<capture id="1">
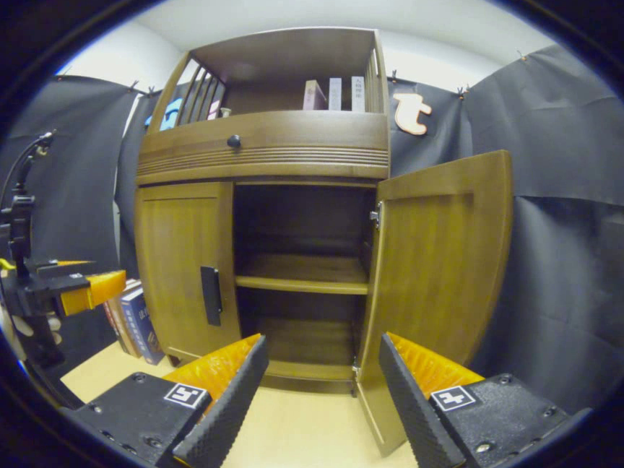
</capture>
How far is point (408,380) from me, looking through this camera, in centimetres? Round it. 8 centimetres
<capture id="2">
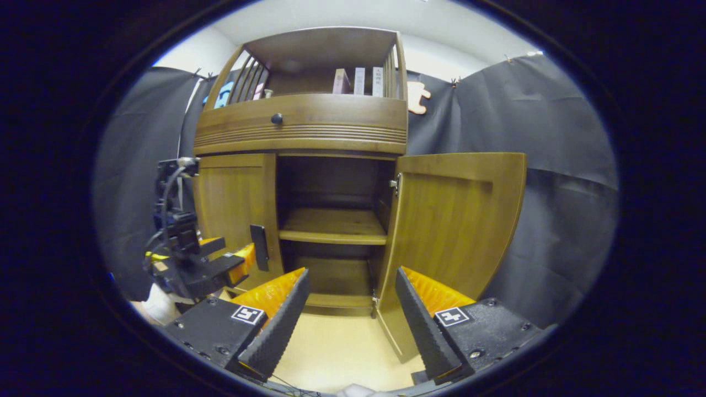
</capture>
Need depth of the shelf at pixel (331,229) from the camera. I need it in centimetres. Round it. 48 centimetres
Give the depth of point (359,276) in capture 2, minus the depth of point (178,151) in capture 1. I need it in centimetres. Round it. 24 centimetres
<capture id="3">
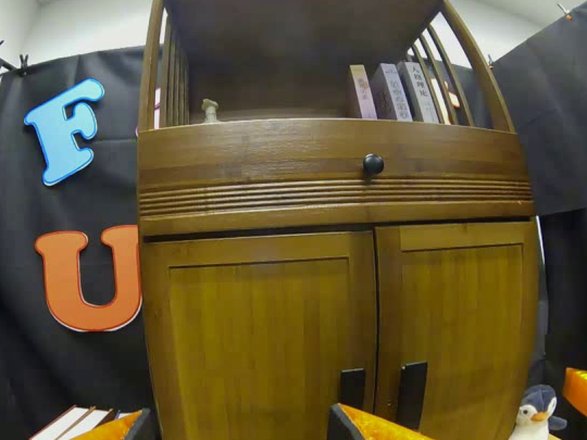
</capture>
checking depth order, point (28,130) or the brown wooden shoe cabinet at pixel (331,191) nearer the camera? The brown wooden shoe cabinet at pixel (331,191)
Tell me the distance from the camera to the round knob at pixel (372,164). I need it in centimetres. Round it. 40 centimetres
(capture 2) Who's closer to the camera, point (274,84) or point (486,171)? Point (486,171)
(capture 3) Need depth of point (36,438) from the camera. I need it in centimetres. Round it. 29 centimetres
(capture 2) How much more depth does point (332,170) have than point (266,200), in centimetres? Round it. 36 centimetres
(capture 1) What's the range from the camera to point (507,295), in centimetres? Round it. 63 centimetres
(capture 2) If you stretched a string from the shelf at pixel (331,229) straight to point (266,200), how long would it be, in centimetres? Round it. 20 centimetres
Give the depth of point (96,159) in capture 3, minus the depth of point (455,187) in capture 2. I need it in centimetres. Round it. 60 centimetres
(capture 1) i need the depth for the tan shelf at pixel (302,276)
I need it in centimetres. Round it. 50 centimetres
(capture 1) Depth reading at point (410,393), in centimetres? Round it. 7 centimetres
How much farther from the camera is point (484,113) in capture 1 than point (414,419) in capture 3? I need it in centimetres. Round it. 34 centimetres
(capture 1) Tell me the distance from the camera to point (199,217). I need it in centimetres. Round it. 43 centimetres
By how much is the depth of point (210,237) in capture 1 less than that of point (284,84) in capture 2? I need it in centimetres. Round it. 23 centimetres
